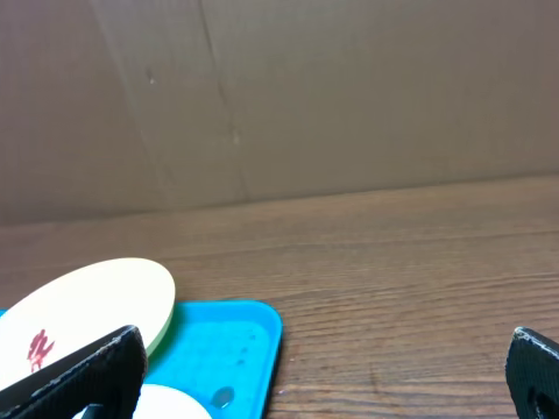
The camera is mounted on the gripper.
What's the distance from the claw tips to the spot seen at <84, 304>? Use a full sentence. The spot seen at <84, 304> sits 41.9 cm from the gripper's fingertips.
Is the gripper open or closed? The gripper is open.
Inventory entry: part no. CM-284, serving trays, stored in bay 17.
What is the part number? CM-284
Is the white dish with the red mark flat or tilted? Tilted
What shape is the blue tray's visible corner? The blue tray's visible corner is rounded.
